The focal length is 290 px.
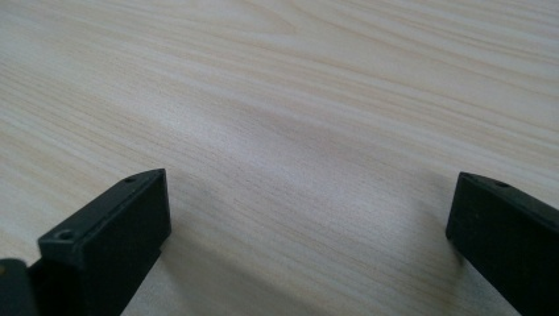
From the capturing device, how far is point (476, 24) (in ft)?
0.579

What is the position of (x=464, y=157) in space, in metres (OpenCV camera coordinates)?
(0.092, -0.001, 0.140)

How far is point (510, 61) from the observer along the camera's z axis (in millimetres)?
163

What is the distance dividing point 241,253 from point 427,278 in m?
0.079

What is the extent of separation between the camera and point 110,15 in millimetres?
195

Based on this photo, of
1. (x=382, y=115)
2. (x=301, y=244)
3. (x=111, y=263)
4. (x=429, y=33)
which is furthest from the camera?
(x=429, y=33)

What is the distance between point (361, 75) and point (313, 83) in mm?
28

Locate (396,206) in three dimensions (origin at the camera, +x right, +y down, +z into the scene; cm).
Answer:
(5.4, 2.2, 13.1)

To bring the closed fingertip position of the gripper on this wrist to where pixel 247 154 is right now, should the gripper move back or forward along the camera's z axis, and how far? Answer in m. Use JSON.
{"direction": "forward", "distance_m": 0.033}

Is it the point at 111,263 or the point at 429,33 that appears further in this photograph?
the point at 429,33

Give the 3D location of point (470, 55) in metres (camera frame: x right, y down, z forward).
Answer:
(0.112, -0.060, 0.166)

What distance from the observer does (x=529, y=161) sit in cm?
13.8

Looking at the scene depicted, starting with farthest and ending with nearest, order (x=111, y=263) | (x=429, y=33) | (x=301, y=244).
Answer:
(x=429, y=33) > (x=301, y=244) > (x=111, y=263)

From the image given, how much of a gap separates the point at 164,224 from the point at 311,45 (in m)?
0.135

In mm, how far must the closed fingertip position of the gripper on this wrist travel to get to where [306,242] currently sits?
32

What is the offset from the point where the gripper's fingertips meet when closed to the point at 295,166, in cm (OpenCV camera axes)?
(0.0, -0.4, 2.9)

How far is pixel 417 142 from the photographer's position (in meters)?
0.144

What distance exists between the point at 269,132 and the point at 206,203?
0.158 feet

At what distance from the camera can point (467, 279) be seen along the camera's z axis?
0.117 m

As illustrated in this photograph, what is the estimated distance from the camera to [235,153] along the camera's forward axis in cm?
14.6

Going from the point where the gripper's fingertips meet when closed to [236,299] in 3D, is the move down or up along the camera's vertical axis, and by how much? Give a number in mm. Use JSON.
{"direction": "down", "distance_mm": 50}

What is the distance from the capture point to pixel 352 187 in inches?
5.35

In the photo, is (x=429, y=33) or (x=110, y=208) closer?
(x=110, y=208)

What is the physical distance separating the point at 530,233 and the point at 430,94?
10.6cm

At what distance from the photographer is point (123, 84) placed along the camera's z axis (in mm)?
168

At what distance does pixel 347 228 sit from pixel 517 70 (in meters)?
0.136

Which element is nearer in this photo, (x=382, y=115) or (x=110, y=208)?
(x=110, y=208)
